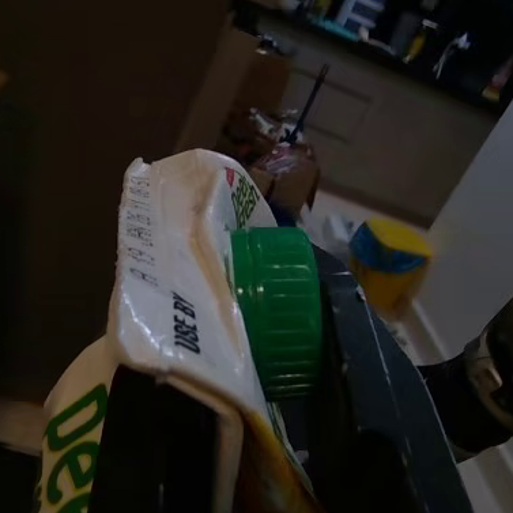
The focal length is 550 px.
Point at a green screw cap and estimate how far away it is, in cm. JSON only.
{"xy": [278, 309], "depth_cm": 7.7}
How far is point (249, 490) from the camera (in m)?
0.067
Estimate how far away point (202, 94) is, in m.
0.910
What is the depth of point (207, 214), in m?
0.085
